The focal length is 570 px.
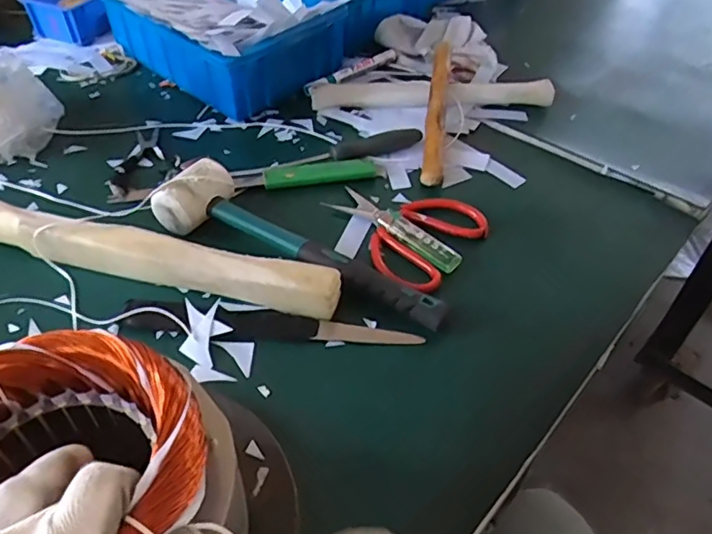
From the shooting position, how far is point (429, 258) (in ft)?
1.687

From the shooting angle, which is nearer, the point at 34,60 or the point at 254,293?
the point at 254,293

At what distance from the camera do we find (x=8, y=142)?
1.940 ft

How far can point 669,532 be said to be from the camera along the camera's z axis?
109.3cm

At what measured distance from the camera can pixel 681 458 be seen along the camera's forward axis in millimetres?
1130

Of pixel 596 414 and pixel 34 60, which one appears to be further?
pixel 596 414

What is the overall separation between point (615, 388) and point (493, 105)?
767mm

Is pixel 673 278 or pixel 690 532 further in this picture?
pixel 673 278

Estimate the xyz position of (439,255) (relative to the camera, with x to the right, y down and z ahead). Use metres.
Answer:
(0.075, -0.010, 0.513)

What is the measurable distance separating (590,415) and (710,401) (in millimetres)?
219

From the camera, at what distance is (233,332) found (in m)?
0.452

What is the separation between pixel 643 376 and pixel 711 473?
0.719 feet

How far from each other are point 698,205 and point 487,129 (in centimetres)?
23.4

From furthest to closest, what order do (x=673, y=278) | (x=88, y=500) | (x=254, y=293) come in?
1. (x=673, y=278)
2. (x=254, y=293)
3. (x=88, y=500)

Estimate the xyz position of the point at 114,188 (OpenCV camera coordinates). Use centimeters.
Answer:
(-24.1, -7.8, 56.9)

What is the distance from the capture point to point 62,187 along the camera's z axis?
0.575 m

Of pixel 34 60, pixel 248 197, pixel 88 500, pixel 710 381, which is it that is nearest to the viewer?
pixel 88 500

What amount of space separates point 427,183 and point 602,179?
0.184m

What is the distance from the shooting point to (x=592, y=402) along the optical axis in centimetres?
119.2

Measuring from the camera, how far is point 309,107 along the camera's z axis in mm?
685

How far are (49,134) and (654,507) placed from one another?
1.209 meters

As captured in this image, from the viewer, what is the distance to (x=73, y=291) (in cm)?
48.2

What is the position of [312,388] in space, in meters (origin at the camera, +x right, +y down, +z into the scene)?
(-0.033, 0.093, 0.434)
